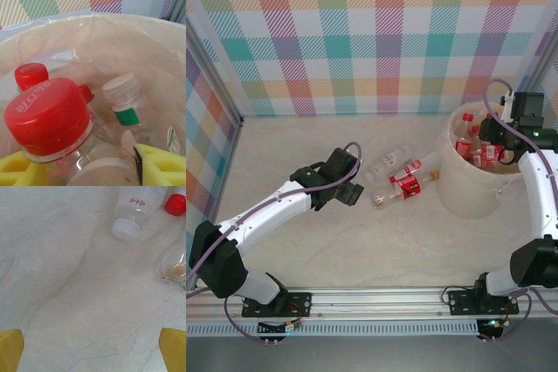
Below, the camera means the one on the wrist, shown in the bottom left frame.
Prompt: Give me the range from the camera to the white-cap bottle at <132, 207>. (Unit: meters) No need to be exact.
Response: 0.20

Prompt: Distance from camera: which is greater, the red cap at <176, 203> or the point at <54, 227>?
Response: point at <54, 227>

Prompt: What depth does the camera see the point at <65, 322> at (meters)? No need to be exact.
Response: 0.26

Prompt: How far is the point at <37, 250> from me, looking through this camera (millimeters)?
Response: 296

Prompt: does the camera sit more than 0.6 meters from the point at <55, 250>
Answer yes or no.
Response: No

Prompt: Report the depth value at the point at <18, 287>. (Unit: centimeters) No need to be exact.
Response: 30

